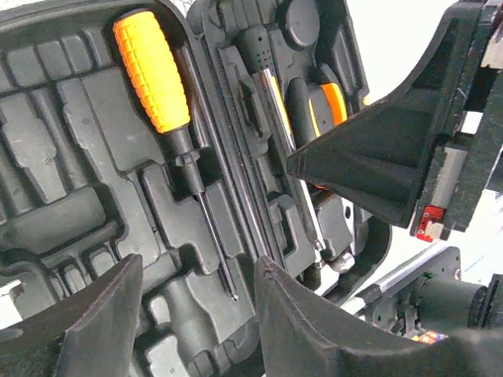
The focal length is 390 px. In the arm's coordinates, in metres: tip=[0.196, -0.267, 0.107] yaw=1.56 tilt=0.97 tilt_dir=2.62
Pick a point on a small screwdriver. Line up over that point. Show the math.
Small screwdriver: at (143, 47)
Going straight down, the gripper lands at: (120, 242)
Gap right in the image ≈ 0.011 m
Gap up in the image ≈ 0.103 m
Image right, in the arm's axes = (cos(yaw), sin(yaw)) = (cos(1.56), sin(1.56)) = (0.011, 1.000)
Image up, in the arm's axes = (-sin(yaw), cos(yaw)) = (-1.000, 0.011)
Move = gap right × image right + gap up × image up = 0.011 × (0.011, 1.000) + 0.103 × (-1.000, 0.011) = (-0.103, 0.012) m
Goal = tip + move = (0.196, -0.267) + (-0.103, 0.012) = (0.093, -0.255) m
Distance to move = √((-0.103)² + 0.012²) = 0.104 m
Lined up already (within 0.02 m)? 0.104 ≥ 0.02, so no
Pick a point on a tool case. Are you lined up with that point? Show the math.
Tool case: at (57, 171)
Going straight down, the gripper lands at: (120, 242)
Gap right in the image ≈ -0.032 m
Gap up in the image ≈ 0.037 m
Image right, in the arm's axes = (cos(yaw), sin(yaw)) = (cos(1.56), sin(1.56)) = (0.011, 1.000)
Image up, in the arm's axes = (-sin(yaw), cos(yaw)) = (-1.000, 0.011)
Move = gap right × image right + gap up × image up = -0.032 × (0.011, 1.000) + 0.037 × (-1.000, 0.011) = (-0.037, -0.032) m
Goal = tip + move = (0.196, -0.267) + (-0.037, -0.032) = (0.159, -0.299) m
Distance to move = √((-0.037)² + (-0.032)²) = 0.049 m
Lined up (within 0.02 m)? 0.049 ≥ 0.02, so no
